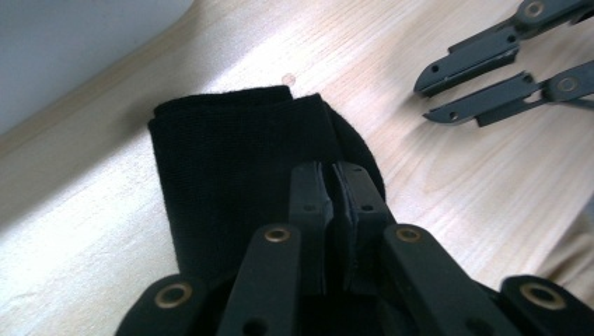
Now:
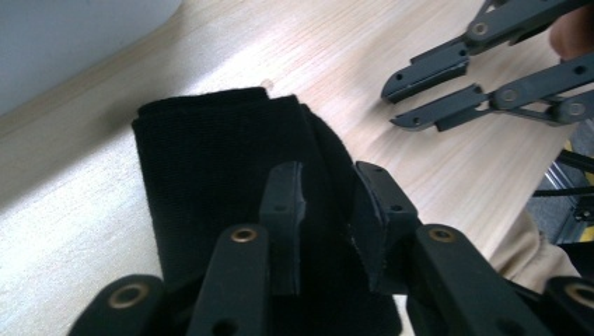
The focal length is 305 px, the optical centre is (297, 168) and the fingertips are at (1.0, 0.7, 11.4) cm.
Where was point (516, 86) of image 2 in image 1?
[576, 73]
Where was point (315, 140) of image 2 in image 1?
[337, 140]
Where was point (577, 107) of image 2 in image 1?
out of view
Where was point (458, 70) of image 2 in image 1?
[505, 59]
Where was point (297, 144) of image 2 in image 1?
[319, 144]
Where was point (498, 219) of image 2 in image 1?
[549, 222]
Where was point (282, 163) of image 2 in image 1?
[303, 163]
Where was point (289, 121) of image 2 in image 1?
[312, 120]
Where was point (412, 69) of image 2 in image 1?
[450, 59]
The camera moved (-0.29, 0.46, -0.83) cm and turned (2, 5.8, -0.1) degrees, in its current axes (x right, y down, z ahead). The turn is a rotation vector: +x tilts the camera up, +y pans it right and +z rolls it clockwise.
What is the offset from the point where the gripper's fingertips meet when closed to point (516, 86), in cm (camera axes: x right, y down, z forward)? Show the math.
Match in image 1: (576, 73)
Lens distortion: small
Corrected for the turn = (576, 73) rotated by (-2, -5.8, 0.1) degrees = (522, 92)
Disparity in x = 522 − 516 = 6 px, too small to triangulate
Depth by eye ≈ 12.7 cm
Right of the camera = (x − centre x) × depth ÷ focal length = (516 − 297) × 12.7 ÷ 305 = 9.1 cm
Down from the camera = (y − centre y) × depth ÷ focal length = (86 − 168) × 12.7 ÷ 305 = -3.4 cm
Offset = (right, down, depth) − fingertips = (9.1, -3.4, 12.7) − (1.0, 0.7, 11.4) = (8.1, -4.1, 1.3) cm
Between the fingers? no
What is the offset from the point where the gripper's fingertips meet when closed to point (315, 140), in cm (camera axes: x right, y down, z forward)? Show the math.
Match in image 1: (337, 140)
Lens distortion: small
Corrected for the turn = (337, 140) rotated by (-2, -5.8, 0.1) degrees = (306, 151)
Disparity in y = 151 − 140 = 11 px
Pixels from centre = 151 − 168 = -17 px
Depth = (focal length × move down − pixels from centre × move ahead) ÷ disparity = (305 × 0.46 − (-17) × (-0.83)) ÷ 11 = (140.3 − 14.11) ÷ 11 = 126.19 ÷ 11 = 11.5 cm
Right of the camera = (x − centre x) × depth ÷ focal length = (315 − 297) × 11.5 ÷ 305 = 0.7 cm
Down from the camera = (y − centre y) × depth ÷ focal length = (140 − 168) × 11.5 ÷ 305 = -1.1 cm
Offset = (right, down, depth) − fingertips = (0.7, -1.1, 11.5) − (1.0, 0.7, 11.4) = (-0.3, -1.8, 0.1) cm
Between the fingers? maybe
